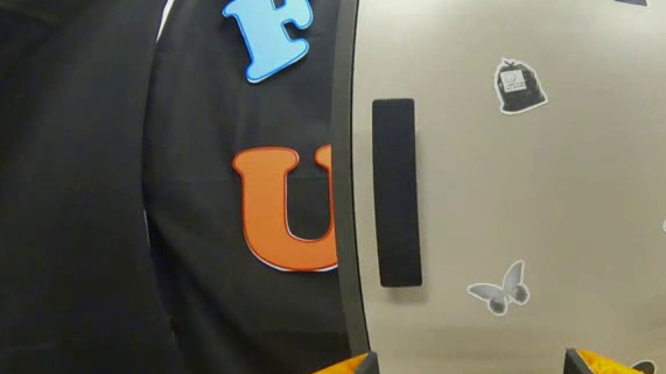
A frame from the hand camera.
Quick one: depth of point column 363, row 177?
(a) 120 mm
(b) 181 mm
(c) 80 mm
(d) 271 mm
d
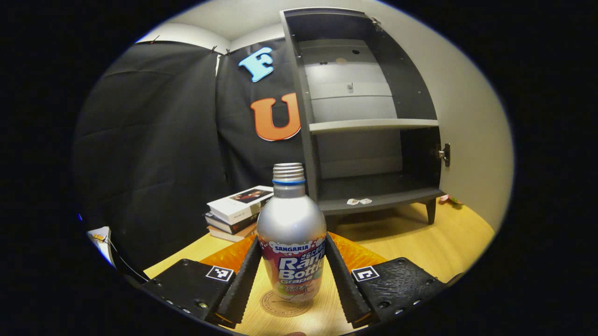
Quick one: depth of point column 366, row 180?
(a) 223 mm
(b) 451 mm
b
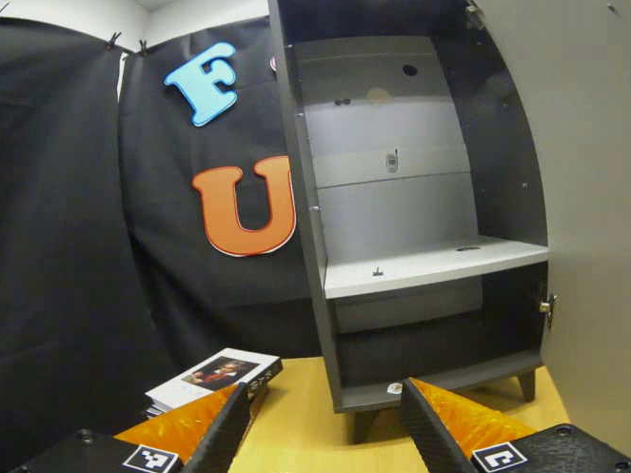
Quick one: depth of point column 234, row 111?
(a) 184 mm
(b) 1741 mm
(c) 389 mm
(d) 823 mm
d
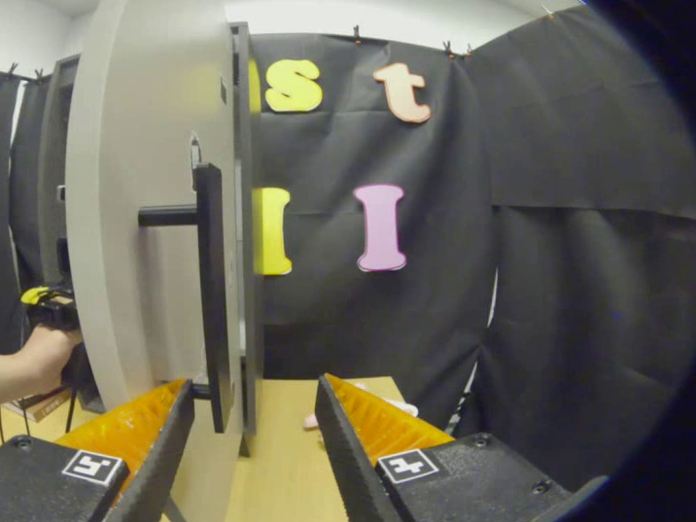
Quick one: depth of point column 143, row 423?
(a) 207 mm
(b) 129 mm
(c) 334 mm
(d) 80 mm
d
